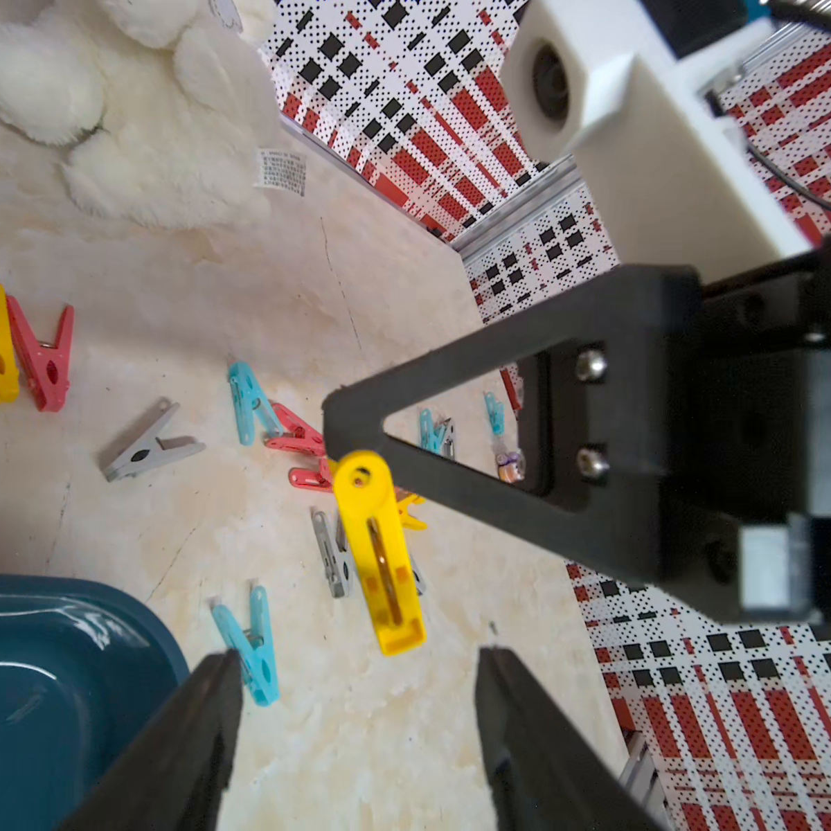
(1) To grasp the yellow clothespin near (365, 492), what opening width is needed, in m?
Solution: Around 0.011 m.
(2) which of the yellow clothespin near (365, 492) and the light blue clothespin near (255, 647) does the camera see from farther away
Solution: The light blue clothespin.
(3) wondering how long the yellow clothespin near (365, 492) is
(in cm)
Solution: Around 4.5 cm.
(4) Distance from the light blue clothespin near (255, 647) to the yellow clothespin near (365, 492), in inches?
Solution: Around 7.8 in.
